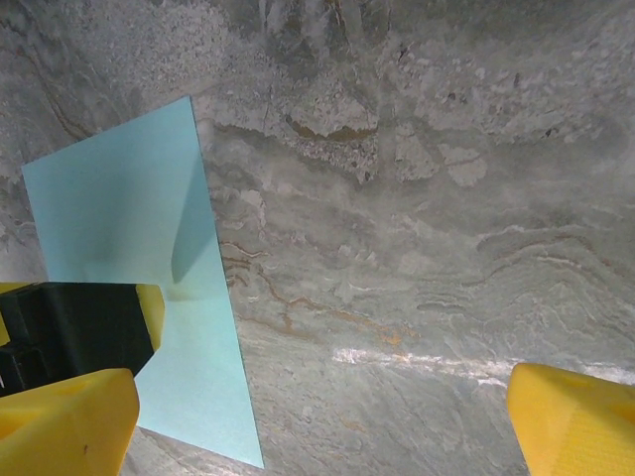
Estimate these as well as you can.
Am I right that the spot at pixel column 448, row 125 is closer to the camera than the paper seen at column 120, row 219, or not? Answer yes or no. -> yes
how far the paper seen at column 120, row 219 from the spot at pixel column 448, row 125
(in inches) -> Estimated: 7.8 in.
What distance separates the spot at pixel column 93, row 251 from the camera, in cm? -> Estimated at 25.8 cm.
